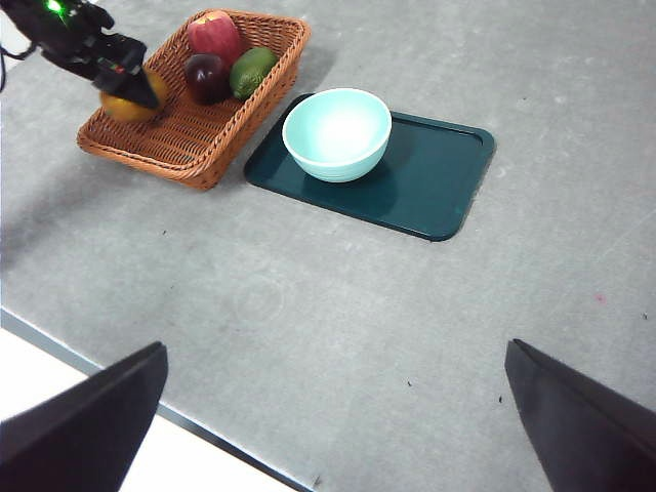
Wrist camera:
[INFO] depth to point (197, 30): 61.8 cm.
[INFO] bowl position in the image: (336, 133)
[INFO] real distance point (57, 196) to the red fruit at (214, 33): 29.2 cm.
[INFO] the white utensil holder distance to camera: White utensil holder not found.
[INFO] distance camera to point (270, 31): 64.1 cm.
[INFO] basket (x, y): (195, 133)
